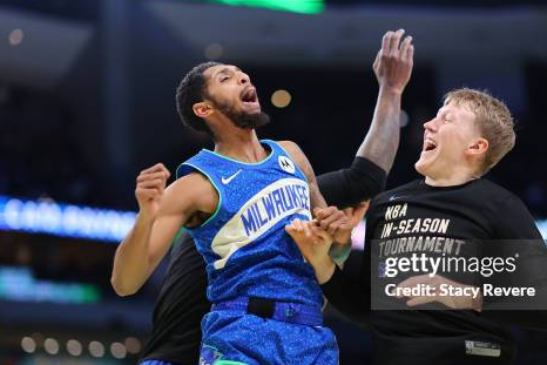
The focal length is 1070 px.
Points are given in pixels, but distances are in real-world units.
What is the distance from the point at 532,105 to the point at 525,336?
6.44 meters

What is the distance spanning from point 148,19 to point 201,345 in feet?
69.0

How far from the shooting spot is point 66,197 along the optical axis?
73.3 ft

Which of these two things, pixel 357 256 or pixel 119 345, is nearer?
pixel 357 256

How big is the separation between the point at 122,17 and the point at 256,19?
301 cm

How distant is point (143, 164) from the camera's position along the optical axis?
24.1 m

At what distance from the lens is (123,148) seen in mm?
24110

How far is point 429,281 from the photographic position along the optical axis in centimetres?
319

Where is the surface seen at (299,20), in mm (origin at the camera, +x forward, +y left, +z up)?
(24553, -608, 3722)

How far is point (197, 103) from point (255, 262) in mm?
677

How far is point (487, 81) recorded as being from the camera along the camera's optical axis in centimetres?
2366

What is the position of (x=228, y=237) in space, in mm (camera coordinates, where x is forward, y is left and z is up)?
(3641, 154, -188)

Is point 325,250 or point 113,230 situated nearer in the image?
point 325,250

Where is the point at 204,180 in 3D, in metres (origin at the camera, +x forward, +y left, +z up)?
(3.69, 0.24, 0.01)

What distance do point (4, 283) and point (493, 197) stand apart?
19.6 meters

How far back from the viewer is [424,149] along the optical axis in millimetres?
3523

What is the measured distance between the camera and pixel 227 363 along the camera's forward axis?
3.50m

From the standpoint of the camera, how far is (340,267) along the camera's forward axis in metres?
3.59

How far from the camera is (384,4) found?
78.7ft

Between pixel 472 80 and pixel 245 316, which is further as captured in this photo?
pixel 472 80

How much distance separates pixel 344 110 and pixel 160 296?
22.4 m
